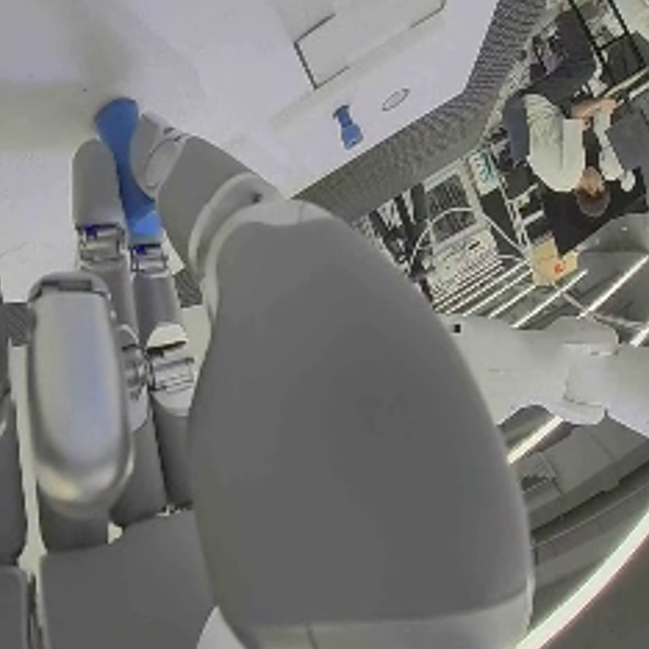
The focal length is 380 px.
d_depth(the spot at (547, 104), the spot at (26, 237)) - 139 cm
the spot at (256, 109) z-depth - 17 cm
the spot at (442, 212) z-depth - 247 cm
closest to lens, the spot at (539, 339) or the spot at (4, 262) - the spot at (4, 262)
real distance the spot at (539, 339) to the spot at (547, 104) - 161 cm
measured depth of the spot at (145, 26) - 10 cm
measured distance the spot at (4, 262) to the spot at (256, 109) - 17 cm
